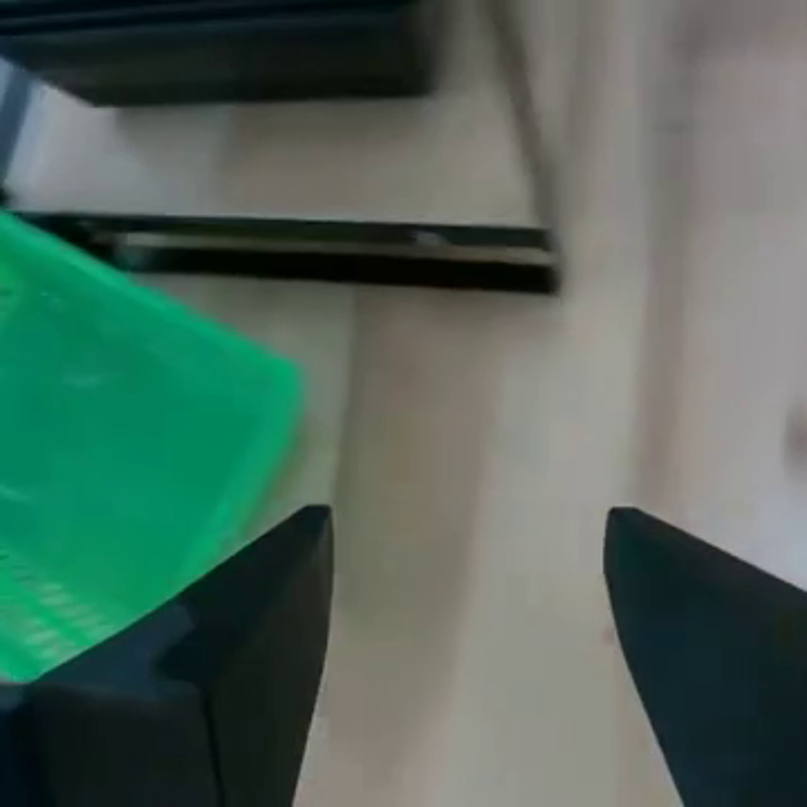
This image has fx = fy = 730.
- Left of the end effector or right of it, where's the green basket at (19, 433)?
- Left, no doubt.
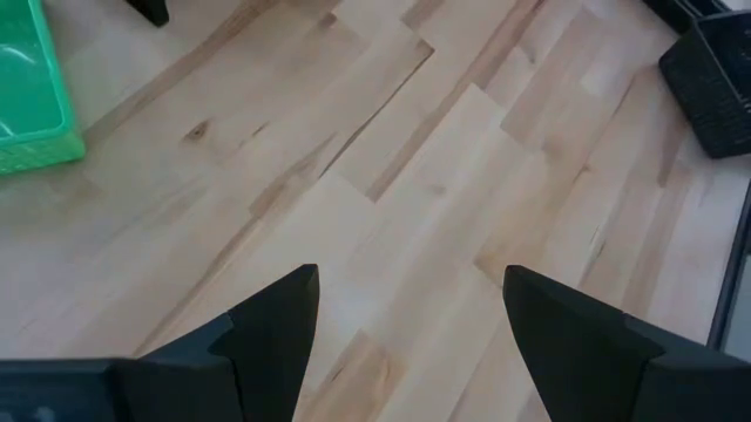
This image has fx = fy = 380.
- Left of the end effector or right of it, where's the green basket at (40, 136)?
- Left, no doubt.
